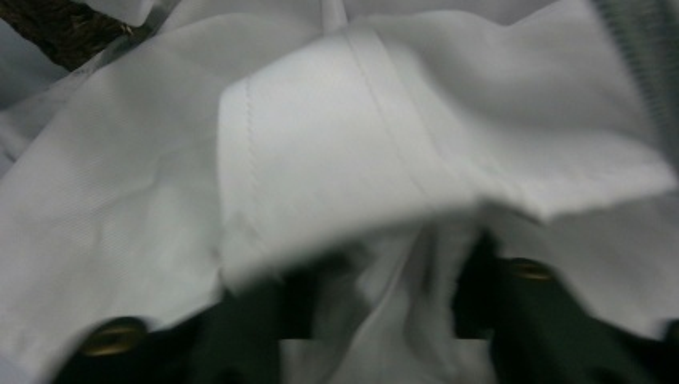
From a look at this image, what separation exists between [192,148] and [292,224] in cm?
5.4

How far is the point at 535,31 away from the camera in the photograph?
0.16 metres

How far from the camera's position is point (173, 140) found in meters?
0.12

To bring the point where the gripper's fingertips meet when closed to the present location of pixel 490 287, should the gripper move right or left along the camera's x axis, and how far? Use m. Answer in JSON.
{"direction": "right", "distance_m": 0.021}

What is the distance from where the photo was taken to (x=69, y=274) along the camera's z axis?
9.1cm

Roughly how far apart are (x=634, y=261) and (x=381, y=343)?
0.09m

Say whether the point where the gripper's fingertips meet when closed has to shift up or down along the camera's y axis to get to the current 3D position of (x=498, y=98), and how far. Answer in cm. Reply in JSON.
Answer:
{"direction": "up", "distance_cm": 4.2}

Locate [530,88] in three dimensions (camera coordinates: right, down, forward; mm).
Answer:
(78, -42, 140)

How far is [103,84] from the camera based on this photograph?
0.13 m

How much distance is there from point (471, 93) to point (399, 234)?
78 millimetres

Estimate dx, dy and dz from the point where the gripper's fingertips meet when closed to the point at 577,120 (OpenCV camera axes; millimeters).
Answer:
(82, -34, 19)

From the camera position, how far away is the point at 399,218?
0.264ft

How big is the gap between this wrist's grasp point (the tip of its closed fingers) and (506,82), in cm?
8.3

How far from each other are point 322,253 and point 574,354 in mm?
48

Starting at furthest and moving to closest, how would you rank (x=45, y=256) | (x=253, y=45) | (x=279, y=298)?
(x=253, y=45)
(x=45, y=256)
(x=279, y=298)

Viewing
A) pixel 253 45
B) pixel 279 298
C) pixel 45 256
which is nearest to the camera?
pixel 279 298

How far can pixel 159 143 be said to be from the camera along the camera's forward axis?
11.6cm

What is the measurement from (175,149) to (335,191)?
62 millimetres

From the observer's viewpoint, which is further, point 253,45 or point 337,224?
point 253,45

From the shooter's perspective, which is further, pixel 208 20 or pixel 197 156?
pixel 208 20

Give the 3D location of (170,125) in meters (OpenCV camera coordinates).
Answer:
(-0.059, -0.023, 0.121)

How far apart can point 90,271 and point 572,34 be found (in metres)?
0.21

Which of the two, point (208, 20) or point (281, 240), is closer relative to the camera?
point (281, 240)

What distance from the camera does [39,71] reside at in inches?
6.47

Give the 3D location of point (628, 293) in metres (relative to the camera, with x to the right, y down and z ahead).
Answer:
(0.091, 0.032, 0.108)

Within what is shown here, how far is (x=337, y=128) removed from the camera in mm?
90

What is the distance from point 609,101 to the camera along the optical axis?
0.456 ft
